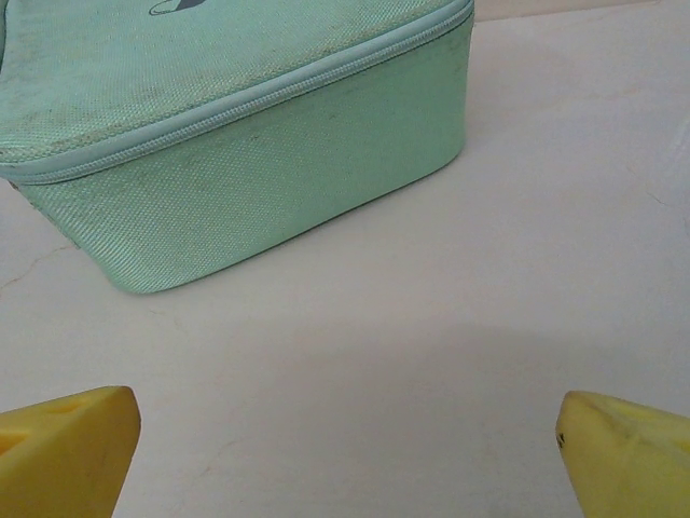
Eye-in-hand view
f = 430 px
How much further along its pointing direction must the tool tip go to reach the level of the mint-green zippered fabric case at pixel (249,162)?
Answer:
0.110 meters
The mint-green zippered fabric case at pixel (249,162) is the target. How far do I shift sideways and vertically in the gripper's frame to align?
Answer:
Left: 0.042 meters, then up: 0.028 meters
